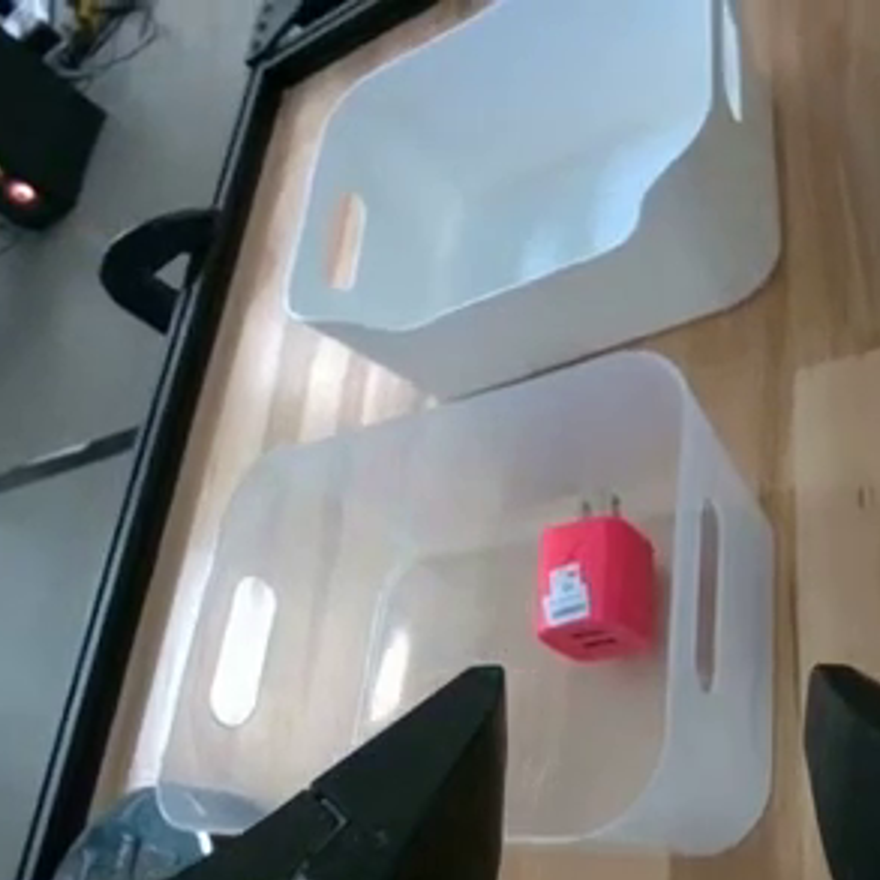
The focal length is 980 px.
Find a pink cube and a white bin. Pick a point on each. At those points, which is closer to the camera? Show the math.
Pink cube: pixel (596, 581), depth ~ 32.1 cm
White bin: pixel (524, 151), depth ~ 47.3 cm
Depths: 32.1 < 47.3
Answer: pink cube
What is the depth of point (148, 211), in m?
3.125
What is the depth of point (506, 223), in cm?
48.4
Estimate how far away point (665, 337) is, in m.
0.398
